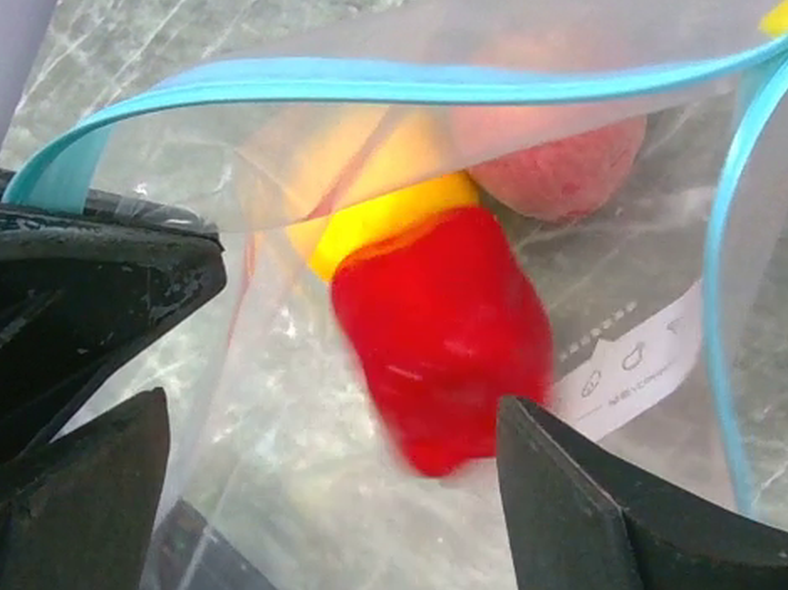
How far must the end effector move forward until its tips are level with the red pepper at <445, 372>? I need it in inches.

1.6 in

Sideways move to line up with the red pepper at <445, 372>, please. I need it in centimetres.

right 2.9 cm

